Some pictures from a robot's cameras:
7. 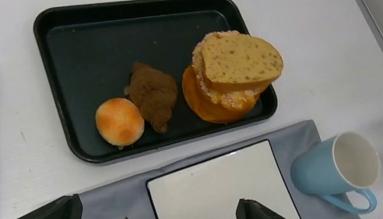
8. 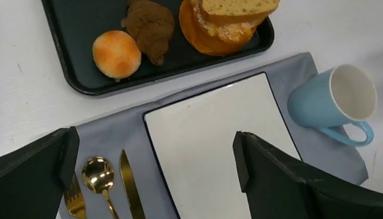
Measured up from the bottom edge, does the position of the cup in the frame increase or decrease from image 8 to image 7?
Decrease.

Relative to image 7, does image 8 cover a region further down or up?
Down.

